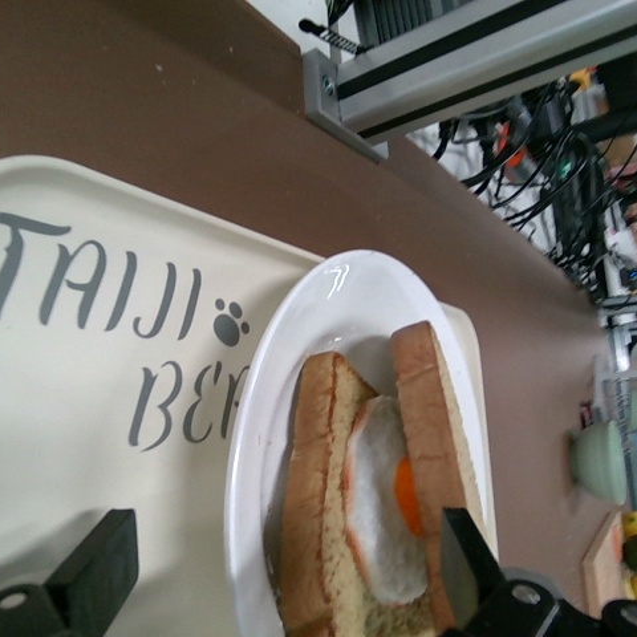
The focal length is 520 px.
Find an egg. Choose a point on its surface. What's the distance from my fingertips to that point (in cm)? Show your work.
Where the fingertips would meet: at (290, 518), depth ≈ 16.4 cm
Egg: at (381, 507), depth ≈ 21.1 cm
Forward = object depth - fingertip depth = 21.1 - 16.4 = 4.7 cm
Right of the fingertips ≈ 3.4 cm
Down from the fingertips ≈ 1.3 cm
Straight-line distance = √(forward² + right² + down²) = √(4.7² + 3.4² + 1.3²) = 5.9 cm
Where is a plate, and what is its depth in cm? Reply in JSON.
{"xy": [347, 308], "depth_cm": 24.3}
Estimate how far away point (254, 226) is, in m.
0.233
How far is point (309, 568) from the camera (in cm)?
18.1
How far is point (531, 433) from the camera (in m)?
0.580
